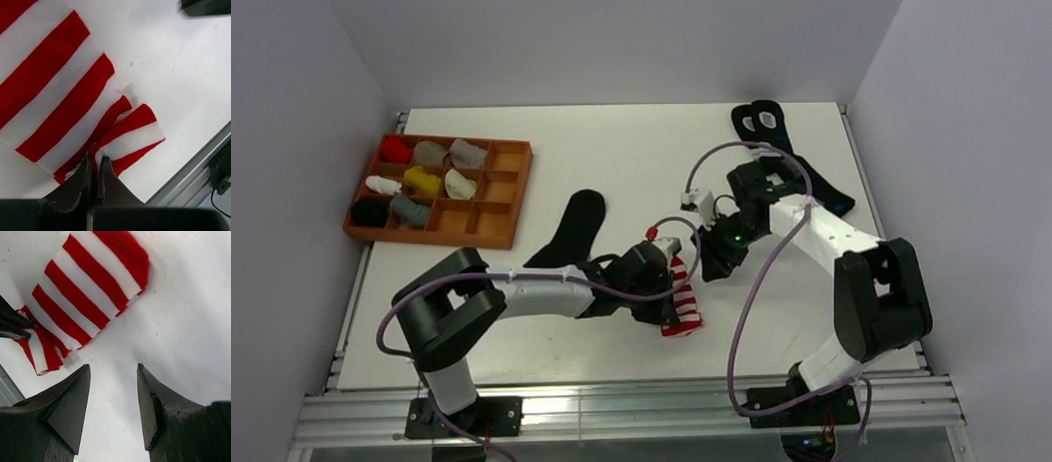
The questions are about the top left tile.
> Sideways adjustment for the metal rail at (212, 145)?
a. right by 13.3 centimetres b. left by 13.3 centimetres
a
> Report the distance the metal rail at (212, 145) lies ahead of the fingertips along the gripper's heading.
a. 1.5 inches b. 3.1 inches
b
